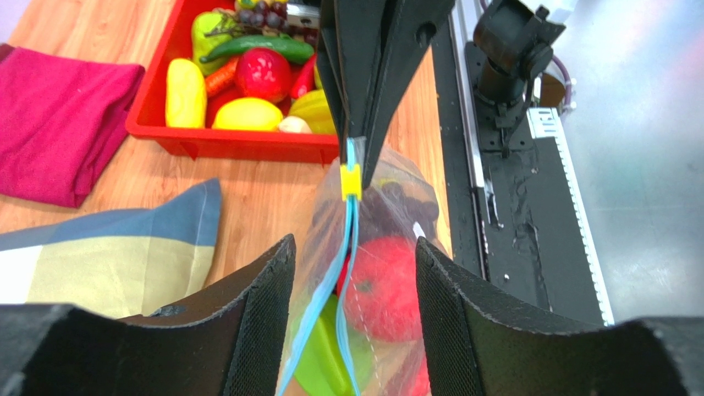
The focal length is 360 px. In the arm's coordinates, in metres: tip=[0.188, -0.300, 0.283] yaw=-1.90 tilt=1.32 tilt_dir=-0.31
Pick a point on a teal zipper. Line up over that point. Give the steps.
Teal zipper: pixel (351, 223)
Going straight down, the gripper lands at: (373, 325)
Gap right in the picture ≈ -0.004 m
Gap up in the picture ≈ 0.022 m
Picture right, in the arm's axes = (cos(yaw), sin(yaw)) = (cos(-1.90), sin(-1.90)) = (-0.323, -0.946)
Picture up, in the arm's axes = (-sin(yaw), cos(yaw)) = (0.946, -0.323)
Move = gap right × picture right + gap up × picture up = -0.004 × (-0.323, -0.946) + 0.022 × (0.946, -0.323) = (0.022, -0.003) m
Goal = tip + move = (0.188, -0.300) + (0.022, -0.003) = (0.210, -0.303) m
Distance to move = √(0.022² + (-0.003)²) = 0.022 m
Lined up already (within 0.02 m)? 0.022 ≥ 0.02, so no
